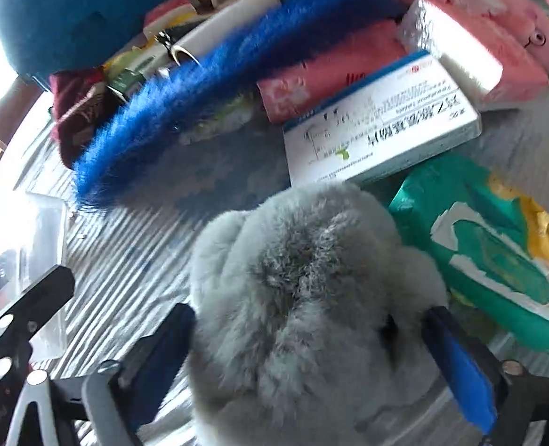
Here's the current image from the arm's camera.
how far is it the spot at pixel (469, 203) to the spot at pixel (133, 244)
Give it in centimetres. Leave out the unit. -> 24.4
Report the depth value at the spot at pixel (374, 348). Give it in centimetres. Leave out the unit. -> 8.8
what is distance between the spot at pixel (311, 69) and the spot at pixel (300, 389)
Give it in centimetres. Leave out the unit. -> 19.3
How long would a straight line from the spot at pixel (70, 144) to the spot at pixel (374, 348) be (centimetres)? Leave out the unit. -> 32.0
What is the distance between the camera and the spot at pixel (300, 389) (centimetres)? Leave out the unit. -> 7.6
